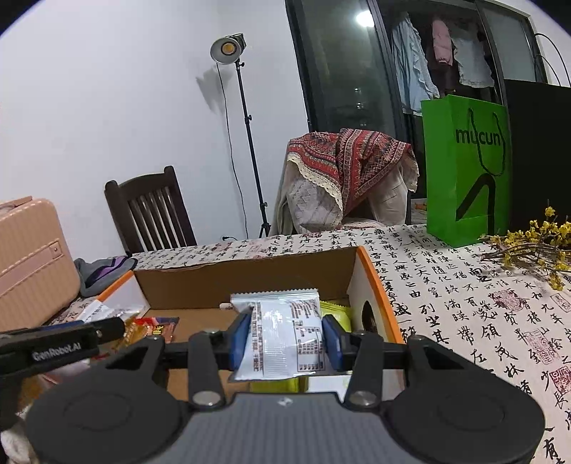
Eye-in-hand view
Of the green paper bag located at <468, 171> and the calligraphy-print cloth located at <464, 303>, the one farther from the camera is the green paper bag.
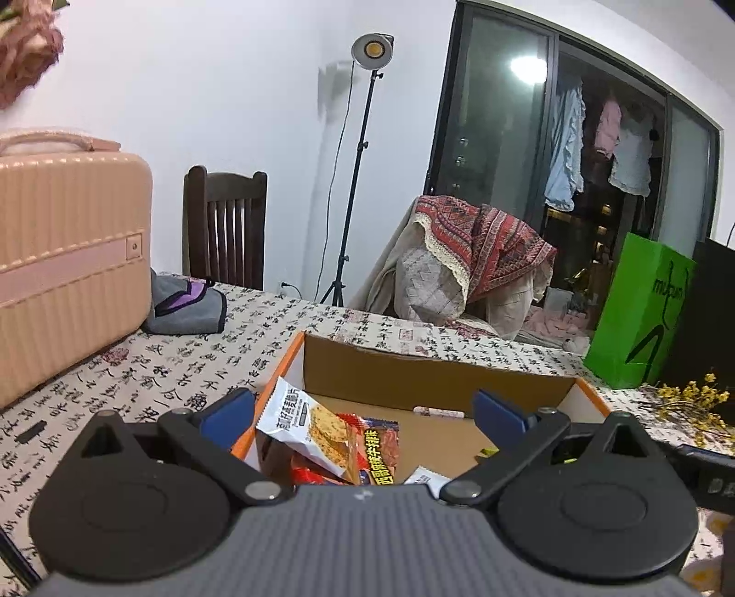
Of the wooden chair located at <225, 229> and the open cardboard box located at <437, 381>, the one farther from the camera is the wooden chair.
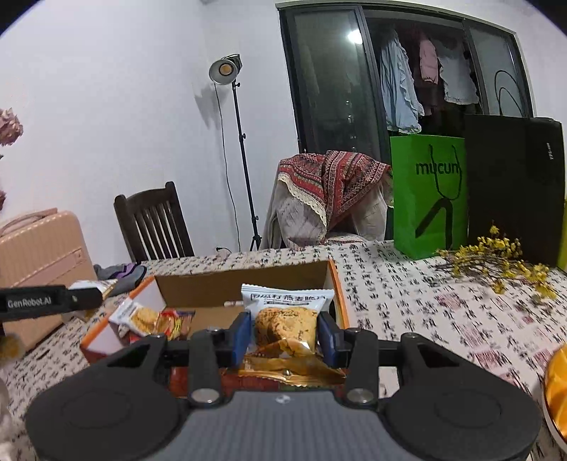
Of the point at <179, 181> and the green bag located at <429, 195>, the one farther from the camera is the point at <179, 181>.
